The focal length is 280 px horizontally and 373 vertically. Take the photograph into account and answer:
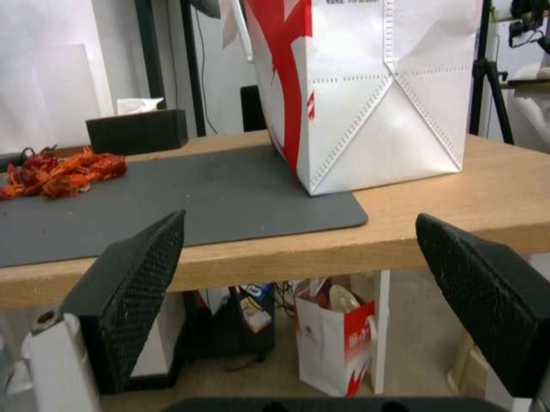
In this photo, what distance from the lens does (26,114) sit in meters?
0.860

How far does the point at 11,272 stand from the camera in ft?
0.826

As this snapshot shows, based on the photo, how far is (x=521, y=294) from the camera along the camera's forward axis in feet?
0.238

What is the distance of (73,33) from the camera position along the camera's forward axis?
800mm

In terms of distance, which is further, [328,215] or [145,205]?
[145,205]

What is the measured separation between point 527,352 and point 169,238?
0.109m

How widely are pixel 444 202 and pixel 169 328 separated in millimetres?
1149

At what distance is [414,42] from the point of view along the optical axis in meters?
0.304

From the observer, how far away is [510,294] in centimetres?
7.5

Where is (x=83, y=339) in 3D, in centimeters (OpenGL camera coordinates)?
(-4.7, -2.4, -6.7)

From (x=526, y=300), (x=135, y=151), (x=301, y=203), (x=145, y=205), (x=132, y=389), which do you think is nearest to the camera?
(x=526, y=300)

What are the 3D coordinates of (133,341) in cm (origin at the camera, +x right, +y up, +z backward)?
(-4.1, -2.8, -7.9)

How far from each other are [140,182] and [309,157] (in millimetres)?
304

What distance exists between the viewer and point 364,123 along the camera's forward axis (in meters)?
0.316

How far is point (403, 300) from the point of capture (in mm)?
1417

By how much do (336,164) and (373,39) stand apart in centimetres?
10.8

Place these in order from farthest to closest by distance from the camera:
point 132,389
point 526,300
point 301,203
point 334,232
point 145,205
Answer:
1. point 132,389
2. point 145,205
3. point 301,203
4. point 334,232
5. point 526,300

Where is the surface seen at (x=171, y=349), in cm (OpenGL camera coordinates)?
(-44.1, -44.2, -116.1)

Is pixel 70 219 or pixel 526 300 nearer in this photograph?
pixel 526 300

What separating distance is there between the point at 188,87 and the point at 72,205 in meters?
1.184

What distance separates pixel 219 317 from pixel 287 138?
1.101m

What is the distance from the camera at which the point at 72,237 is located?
0.991 feet

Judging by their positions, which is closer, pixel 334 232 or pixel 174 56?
pixel 334 232
